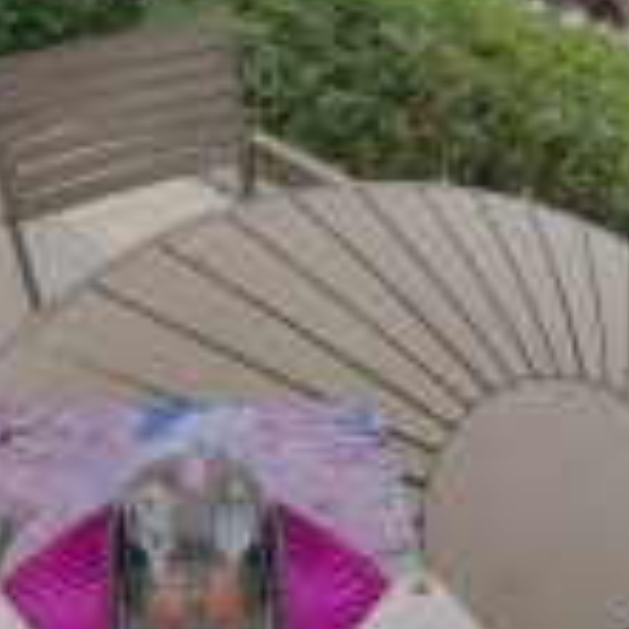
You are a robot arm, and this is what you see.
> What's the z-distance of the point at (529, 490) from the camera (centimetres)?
approximately 27.0 centimetres
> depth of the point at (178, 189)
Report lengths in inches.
approximately 83.4 inches
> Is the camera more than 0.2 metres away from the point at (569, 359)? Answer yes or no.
yes
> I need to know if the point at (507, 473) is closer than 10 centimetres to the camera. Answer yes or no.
no
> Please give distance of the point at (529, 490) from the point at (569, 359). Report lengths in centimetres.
approximately 13.5 centimetres
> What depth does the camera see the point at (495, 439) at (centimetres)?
approximately 29.8 centimetres
